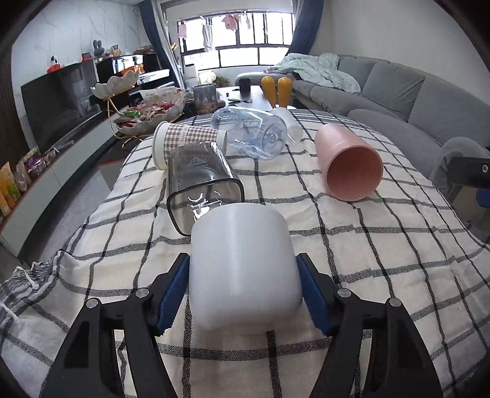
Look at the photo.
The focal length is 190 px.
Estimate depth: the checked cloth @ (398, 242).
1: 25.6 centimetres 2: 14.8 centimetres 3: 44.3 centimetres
2
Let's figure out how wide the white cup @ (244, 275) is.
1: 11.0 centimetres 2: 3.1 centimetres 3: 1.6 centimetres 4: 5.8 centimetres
4
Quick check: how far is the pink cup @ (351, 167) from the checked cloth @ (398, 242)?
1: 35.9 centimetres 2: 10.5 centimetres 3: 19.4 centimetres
2
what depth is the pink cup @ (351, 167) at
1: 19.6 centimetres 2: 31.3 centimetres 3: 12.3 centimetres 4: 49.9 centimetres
1
